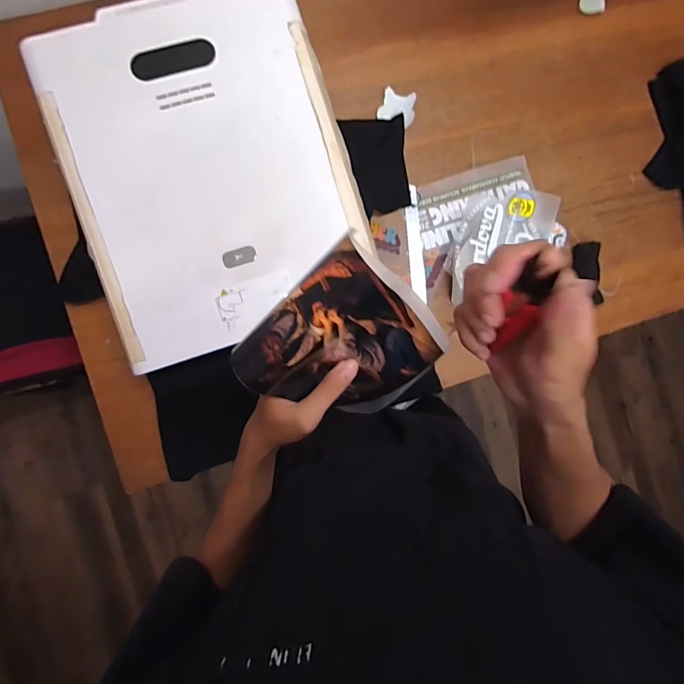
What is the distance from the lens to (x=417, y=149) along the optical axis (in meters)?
0.798

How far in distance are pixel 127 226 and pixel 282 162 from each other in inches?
9.66

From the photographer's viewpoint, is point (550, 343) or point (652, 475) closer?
point (550, 343)

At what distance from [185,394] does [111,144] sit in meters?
0.398

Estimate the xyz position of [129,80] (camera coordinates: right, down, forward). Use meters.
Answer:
(-0.308, -0.380, 0.579)

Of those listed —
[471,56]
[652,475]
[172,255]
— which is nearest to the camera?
[172,255]

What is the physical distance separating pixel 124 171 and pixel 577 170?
0.857 metres

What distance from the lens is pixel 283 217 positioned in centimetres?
60.4

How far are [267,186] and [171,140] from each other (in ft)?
0.503

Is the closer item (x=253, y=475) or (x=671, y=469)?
(x=253, y=475)

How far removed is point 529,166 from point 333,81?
1.414 ft

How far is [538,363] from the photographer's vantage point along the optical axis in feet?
0.796

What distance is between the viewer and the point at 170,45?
1.942ft

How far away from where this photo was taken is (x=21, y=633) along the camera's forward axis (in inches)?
54.30

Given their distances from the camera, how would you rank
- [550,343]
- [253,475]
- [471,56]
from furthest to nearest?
[471,56]
[253,475]
[550,343]

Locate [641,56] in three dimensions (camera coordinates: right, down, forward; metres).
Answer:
(0.640, -0.609, 0.852)

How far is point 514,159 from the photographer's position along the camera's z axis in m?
0.818

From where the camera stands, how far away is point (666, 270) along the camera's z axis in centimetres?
84.3

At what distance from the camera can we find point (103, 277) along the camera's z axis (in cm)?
57.5

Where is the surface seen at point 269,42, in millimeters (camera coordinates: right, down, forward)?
(-109, -450, 600)

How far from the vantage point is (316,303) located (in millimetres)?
271

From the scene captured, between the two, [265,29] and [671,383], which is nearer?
[265,29]

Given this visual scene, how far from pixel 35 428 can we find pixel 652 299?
1.884m
